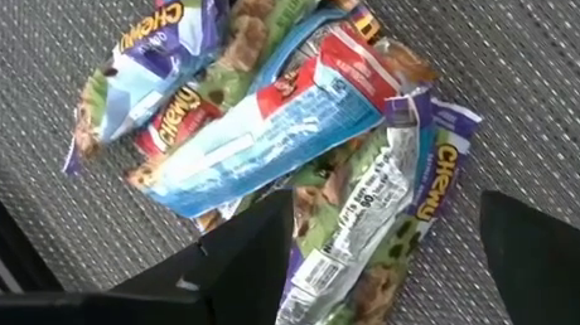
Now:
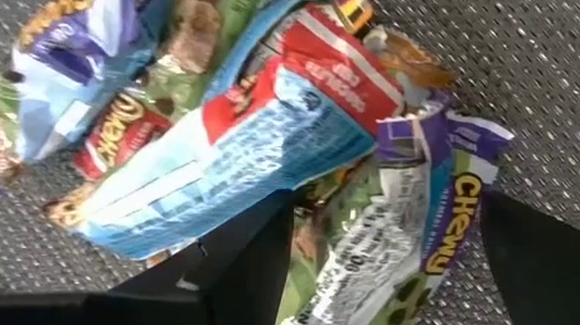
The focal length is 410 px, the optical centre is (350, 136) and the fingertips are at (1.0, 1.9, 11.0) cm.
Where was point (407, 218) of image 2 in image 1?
[404, 164]
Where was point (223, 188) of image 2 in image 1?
[272, 150]
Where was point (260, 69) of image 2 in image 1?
[297, 67]
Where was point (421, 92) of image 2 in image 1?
[413, 84]
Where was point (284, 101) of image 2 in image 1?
[320, 86]
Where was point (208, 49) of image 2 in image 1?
[255, 53]
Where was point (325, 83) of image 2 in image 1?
[349, 74]
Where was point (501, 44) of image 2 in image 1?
[471, 52]
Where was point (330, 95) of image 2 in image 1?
[353, 82]
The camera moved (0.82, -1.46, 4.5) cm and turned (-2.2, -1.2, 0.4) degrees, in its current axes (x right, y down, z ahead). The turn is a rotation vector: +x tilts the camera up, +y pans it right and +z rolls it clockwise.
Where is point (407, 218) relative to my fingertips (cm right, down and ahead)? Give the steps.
In image 1: (404, 164)
Lens distortion: small
With the camera's turn undone = (404, 164) rotated by (2.2, 1.2, -0.4) degrees = (413, 148)
Shift in y = 148 - 218 = -70 px
Pixels from centre = 148 - 136 = 12 px
Depth = (focal length × move down - pixels from centre × move ahead) / shift = (410 × (-1.46) - 12 × 4.5) / (-70) = (-598.6 - 54) / (-70) = -652.6 / (-70) = 9.3 cm
Right of the camera = (x - centre x) × depth / focal length = (407 - 350) × 9.3 / 410 = 1.3 cm
Down from the camera = (y - centre y) × depth / focal length = (218 - 136) × 9.3 / 410 = 1.9 cm
From the fingertips = (right, down, depth) - fingertips = (1.3, 1.9, 9.3) - (1.0, 1.9, 11.0) = (0.3, 0.0, -1.7) cm
Would the fingertips close on that exact spot? yes
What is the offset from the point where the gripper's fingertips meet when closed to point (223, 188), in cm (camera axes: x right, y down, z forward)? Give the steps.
In image 1: (272, 150)
Lens distortion: small
With the camera's turn undone = (272, 150) rotated by (2.2, 1.2, -0.4) degrees = (281, 135)
Shift in x = 281 - 223 = 58 px
Pixels from centre = 281 - 350 = -69 px
Depth = (focal length × move right - pixels from centre × move ahead) / shift = (410 × 0.82 - (-69) × 4.5) / 58 = (336.2 - (-310.5)) / 58 = 646.7 / 58 = 11.2 cm
Right of the camera = (x - centre x) × depth / focal length = (223 - 350) × 11.2 / 410 = -3.5 cm
Down from the camera = (y - centre y) × depth / focal length = (188 - 136) × 11.2 / 410 = 1.4 cm
From the fingertips = (right, down, depth) - fingertips = (-3.5, 1.4, 11.2) - (1.0, 1.9, 11.0) = (-4.5, -0.5, 0.2) cm
Would the fingertips close on that exact spot? maybe
